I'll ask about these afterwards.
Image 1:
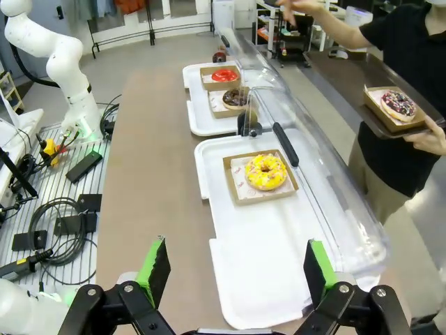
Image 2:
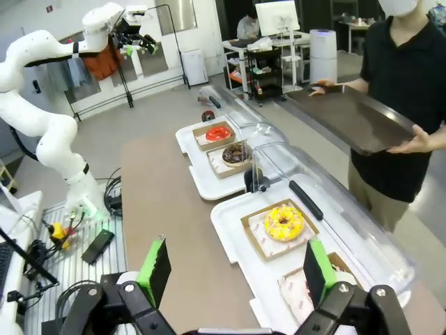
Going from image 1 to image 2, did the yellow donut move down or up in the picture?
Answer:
Down
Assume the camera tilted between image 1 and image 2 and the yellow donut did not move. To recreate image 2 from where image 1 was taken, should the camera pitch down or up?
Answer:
Up
